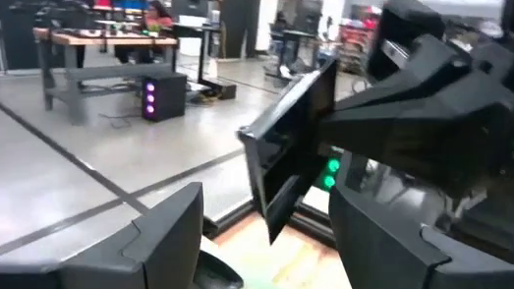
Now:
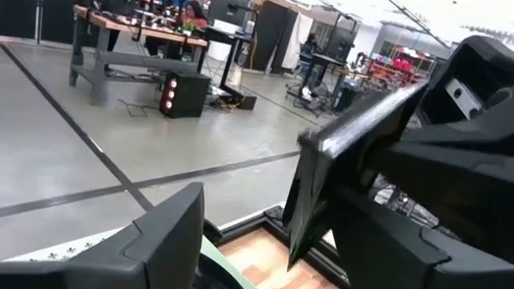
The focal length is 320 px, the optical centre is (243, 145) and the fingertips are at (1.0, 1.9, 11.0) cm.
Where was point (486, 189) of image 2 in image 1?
[418, 130]
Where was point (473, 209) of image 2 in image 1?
[415, 150]
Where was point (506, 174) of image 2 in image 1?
[427, 113]
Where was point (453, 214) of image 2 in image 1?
[402, 159]
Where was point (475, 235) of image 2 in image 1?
[426, 171]
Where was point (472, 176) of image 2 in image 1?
[400, 123]
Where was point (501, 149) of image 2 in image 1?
[422, 92]
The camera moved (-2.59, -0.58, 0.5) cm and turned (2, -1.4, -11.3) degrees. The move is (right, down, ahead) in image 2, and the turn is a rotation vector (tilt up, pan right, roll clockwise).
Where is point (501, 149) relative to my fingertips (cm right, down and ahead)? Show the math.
In image 1: (422, 92)
Lens distortion: small
With the camera's turn undone = (422, 92) rotated by (-2, 1.4, 11.3) degrees = (438, 140)
Shift in x = 438 − 501 = -63 px
Pixels from centre = 438 − 243 = 195 px
Depth = (focal length × move right − pixels from centre × move ahead) / shift = (320 × (-2.59) − 195 × 0.5) / (-63) = (-828.8 − 97.5) / (-63) = -926.3 / (-63) = 14.7 cm
Right of the camera = (x − centre x) × depth / focal length = (501 − 243) × 14.7 / 320 = 11.9 cm
Down from the camera = (y − centre y) × depth / focal length = (149 − 145) × 14.7 / 320 = 0.2 cm
From the fingertips = (right, down, depth) − fingertips = (11.9, 0.2, 14.7) − (1.0, 1.9, 11.0) = (10.9, -1.7, 3.7) cm
Between the fingers? no
